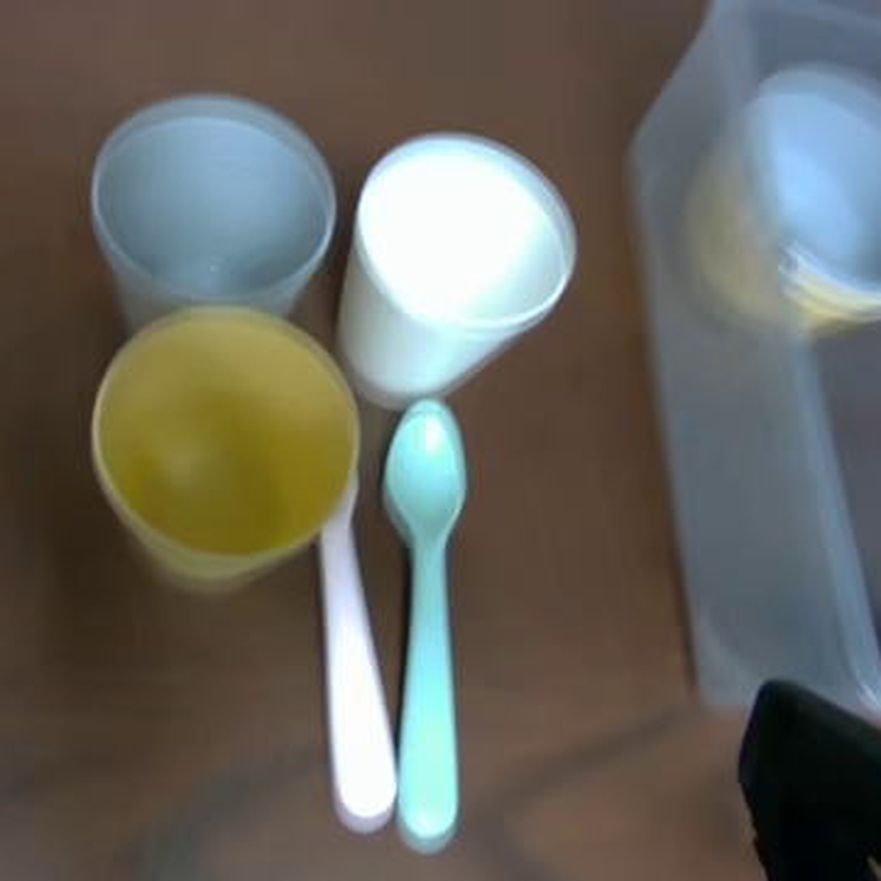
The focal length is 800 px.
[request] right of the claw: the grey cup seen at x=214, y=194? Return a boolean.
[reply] False
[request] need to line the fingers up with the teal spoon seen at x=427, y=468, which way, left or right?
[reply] Right
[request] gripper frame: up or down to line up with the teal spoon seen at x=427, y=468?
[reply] Down
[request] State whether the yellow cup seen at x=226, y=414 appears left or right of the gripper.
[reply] Left
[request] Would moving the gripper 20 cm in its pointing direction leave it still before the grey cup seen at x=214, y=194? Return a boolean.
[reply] True
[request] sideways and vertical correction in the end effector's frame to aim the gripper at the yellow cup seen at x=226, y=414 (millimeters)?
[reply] Left by 45 mm / down by 45 mm
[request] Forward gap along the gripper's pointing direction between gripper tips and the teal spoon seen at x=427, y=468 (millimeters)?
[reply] Approximately 215 mm
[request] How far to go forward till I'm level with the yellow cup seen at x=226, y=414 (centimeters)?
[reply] Approximately 19.0 cm
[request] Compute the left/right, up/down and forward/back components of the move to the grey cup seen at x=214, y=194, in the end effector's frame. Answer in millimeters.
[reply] Left by 51 mm / up by 25 mm / forward by 236 mm
